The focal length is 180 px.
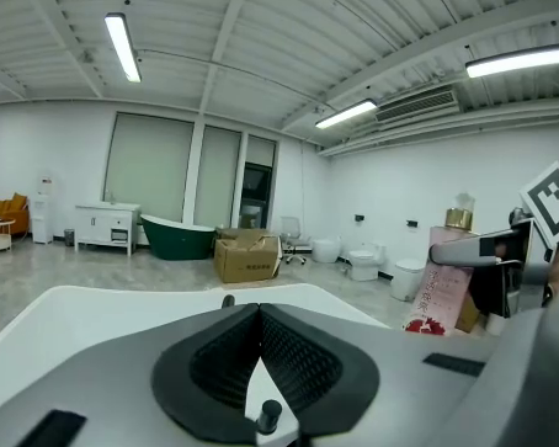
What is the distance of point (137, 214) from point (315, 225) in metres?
3.911

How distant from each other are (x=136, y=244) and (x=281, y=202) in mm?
3081

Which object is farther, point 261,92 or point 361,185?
point 361,185

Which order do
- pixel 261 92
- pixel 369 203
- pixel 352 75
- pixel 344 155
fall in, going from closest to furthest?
pixel 352 75 < pixel 261 92 < pixel 369 203 < pixel 344 155

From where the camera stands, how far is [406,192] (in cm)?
295.4

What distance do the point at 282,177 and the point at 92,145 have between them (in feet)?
12.720

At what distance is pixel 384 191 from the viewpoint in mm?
3334

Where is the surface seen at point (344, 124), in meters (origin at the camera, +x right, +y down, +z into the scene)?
(1.328, -1.949, 3.390)

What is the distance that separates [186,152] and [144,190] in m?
1.064

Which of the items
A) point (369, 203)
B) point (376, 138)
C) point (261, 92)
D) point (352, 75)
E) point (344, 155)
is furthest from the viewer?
point (344, 155)

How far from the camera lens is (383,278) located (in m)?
3.182

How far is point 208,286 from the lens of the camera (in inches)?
81.51

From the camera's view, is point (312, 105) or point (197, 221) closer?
point (312, 105)

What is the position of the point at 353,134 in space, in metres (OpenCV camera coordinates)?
(1.571, -1.810, 3.529)

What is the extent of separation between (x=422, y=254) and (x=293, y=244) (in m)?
2.236

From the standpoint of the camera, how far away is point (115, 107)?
224.4cm

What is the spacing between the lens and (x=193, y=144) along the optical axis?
3.075 meters

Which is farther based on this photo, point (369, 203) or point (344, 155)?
point (344, 155)

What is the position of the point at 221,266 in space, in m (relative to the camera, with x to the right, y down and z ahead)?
(-0.760, 0.574, 2.327)

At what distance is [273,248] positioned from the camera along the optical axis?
2.514m

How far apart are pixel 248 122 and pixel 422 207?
3480 millimetres

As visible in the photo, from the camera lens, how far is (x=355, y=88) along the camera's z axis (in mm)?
2014

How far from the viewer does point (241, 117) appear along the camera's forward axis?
10.644 ft
